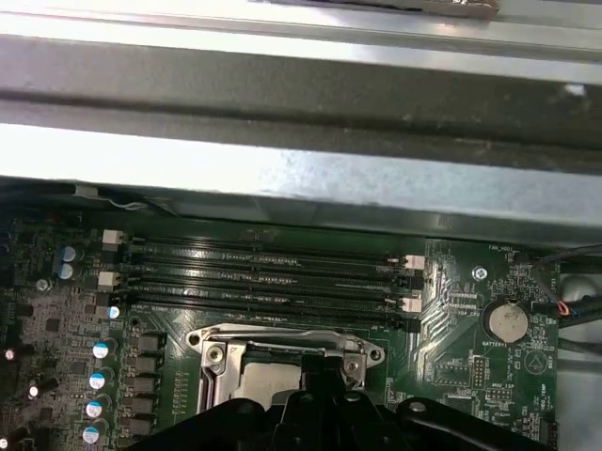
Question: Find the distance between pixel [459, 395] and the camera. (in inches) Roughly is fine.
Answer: 8 inches

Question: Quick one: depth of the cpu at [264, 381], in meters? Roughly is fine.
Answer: 0.18 meters

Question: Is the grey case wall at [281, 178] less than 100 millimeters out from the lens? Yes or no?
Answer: yes

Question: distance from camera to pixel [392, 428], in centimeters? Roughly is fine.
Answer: 9 centimeters

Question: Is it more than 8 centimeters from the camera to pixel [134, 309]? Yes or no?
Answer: yes

